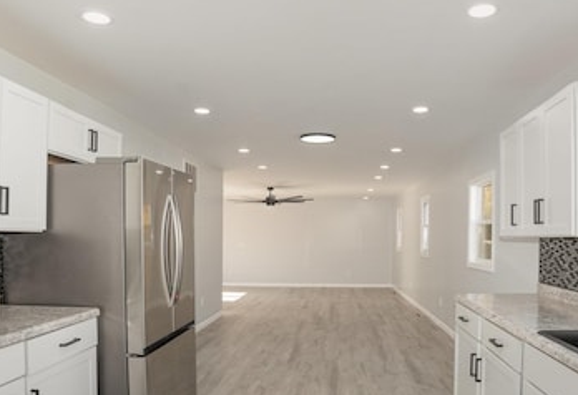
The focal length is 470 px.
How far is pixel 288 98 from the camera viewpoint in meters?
3.93

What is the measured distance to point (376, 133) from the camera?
16.9 feet

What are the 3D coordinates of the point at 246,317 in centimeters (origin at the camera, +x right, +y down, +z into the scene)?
(-69, 205, 798)

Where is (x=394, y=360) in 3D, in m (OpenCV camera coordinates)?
(1.18, 1.82, 5.07)

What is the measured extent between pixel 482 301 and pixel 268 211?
10262 mm

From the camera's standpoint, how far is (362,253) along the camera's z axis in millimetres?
12718

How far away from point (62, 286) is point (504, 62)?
3.10 metres

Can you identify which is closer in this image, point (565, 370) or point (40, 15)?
point (565, 370)

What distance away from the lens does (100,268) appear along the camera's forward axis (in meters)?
2.86

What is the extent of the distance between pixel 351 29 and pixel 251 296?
8883mm

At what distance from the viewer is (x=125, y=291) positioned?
2835 millimetres

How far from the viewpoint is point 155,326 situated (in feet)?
9.70

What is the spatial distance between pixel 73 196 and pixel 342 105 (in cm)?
224

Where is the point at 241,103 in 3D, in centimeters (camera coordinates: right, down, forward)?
(-39, -79, 413)

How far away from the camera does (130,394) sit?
2.82 m

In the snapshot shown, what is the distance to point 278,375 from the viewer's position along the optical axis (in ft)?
15.0

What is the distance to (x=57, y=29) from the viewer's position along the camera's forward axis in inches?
109

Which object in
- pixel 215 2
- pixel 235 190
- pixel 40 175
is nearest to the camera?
pixel 215 2

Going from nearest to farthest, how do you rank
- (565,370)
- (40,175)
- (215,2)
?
1. (565,370)
2. (215,2)
3. (40,175)

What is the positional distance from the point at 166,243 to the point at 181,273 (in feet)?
1.10

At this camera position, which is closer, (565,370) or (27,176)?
(565,370)

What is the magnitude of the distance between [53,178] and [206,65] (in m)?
1.19

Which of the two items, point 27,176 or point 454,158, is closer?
point 27,176
